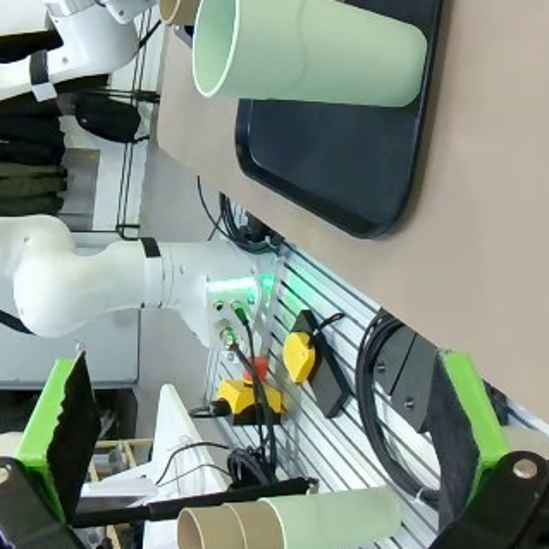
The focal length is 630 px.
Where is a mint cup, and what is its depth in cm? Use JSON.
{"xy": [274, 42], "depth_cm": 38.5}
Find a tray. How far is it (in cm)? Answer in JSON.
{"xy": [339, 159], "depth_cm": 55.7}
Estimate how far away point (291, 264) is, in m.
0.94
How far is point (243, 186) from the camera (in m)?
0.76
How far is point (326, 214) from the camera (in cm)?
55.8
